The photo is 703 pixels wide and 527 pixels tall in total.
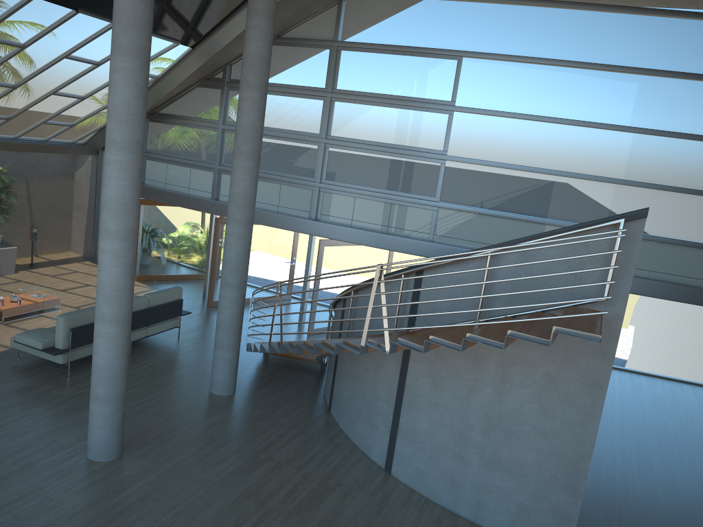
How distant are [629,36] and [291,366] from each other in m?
8.01

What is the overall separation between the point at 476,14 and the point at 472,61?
2.64 ft

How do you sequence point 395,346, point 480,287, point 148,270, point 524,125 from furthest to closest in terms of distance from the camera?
point 148,270, point 524,125, point 480,287, point 395,346

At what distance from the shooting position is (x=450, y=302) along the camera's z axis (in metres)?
6.66

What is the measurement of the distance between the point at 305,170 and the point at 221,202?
2042 mm

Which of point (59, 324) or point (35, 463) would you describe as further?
point (59, 324)

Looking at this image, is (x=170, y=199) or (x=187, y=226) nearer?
(x=170, y=199)

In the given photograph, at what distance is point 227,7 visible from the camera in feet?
34.1

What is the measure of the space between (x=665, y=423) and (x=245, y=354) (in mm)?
7257

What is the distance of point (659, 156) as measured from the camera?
410 inches

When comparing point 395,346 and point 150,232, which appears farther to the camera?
point 150,232

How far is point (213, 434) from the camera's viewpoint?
25.5 ft

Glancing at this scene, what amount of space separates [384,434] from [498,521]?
5.47 ft

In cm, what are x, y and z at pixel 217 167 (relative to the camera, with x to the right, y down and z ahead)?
(-293, -209, 1328)

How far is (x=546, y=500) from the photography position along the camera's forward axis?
6.23m

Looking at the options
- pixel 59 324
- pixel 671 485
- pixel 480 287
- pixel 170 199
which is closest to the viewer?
pixel 480 287

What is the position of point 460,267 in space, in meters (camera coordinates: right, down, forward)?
(1.17, 0.05, 6.55)

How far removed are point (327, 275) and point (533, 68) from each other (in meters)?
5.40

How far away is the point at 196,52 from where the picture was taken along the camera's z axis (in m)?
11.6

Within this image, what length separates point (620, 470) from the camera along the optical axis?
833cm

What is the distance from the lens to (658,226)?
10618mm

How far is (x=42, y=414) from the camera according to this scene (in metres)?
7.68

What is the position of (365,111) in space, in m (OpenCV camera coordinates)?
(0.27, -2.93, 11.74)
